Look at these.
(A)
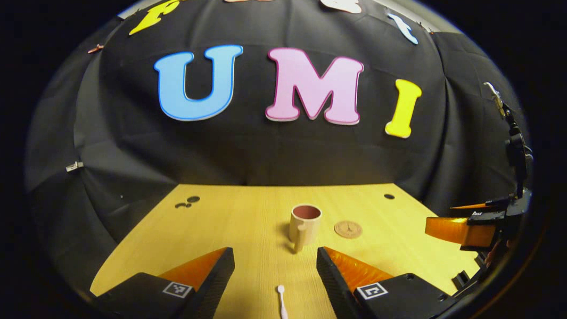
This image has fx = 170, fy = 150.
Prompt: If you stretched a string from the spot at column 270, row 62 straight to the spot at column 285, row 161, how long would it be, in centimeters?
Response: 41.0

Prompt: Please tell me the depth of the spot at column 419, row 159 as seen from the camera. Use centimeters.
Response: 70.6

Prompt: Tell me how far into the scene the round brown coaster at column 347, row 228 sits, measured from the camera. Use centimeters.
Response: 45.4

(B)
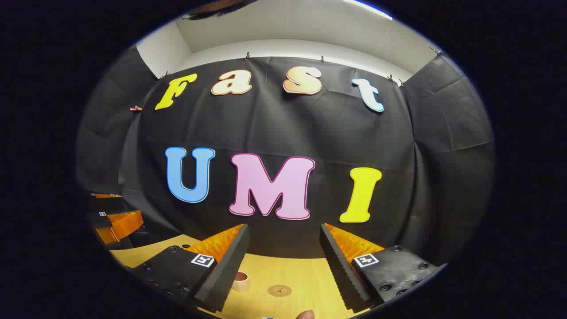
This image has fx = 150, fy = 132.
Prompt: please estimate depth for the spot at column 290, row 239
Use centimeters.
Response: 57.4

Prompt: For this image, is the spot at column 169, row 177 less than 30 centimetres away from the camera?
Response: no

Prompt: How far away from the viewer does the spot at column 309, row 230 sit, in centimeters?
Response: 57.6

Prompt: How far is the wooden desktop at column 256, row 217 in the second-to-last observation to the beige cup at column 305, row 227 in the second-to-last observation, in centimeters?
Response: 20.8

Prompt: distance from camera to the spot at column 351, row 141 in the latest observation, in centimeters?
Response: 59.4

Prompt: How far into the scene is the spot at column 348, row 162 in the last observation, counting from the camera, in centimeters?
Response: 59.0

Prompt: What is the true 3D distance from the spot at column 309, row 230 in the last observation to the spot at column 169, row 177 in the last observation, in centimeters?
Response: 77.6

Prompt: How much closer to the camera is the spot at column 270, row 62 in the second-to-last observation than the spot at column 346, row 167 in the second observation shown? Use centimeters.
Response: 12.6

